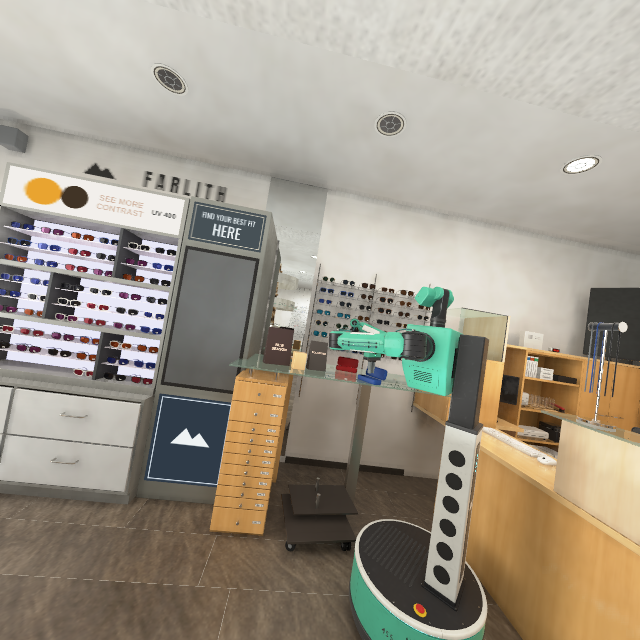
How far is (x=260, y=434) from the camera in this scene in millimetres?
1575

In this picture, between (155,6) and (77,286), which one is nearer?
(155,6)

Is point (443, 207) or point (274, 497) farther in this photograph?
point (443, 207)

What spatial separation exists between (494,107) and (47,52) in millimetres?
2654

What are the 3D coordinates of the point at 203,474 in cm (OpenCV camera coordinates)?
(-79.3, 105.1, 175.7)

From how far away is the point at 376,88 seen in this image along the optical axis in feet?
4.75

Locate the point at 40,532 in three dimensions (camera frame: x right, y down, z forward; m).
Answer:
(-1.480, 1.125, 1.367)

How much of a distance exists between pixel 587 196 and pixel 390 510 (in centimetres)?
292.8

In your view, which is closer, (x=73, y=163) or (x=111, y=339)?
(x=111, y=339)

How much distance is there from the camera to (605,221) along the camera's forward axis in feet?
7.72

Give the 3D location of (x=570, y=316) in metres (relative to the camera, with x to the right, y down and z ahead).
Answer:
(2.699, -0.038, 2.782)

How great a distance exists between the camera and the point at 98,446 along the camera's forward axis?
1.59 meters

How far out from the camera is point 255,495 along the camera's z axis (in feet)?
5.10

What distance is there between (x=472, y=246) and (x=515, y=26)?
183.9cm

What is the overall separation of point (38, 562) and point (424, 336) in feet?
6.80

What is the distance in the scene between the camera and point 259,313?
6.685 ft

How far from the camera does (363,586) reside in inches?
43.96

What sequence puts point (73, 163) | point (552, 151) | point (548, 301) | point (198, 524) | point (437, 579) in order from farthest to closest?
point (548, 301), point (73, 163), point (552, 151), point (198, 524), point (437, 579)

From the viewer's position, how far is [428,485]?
8.032ft

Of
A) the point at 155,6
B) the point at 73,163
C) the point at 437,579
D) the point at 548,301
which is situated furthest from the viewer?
the point at 548,301

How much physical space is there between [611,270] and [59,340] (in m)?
5.11

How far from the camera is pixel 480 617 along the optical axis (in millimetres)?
1021

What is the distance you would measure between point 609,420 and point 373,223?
2865 mm
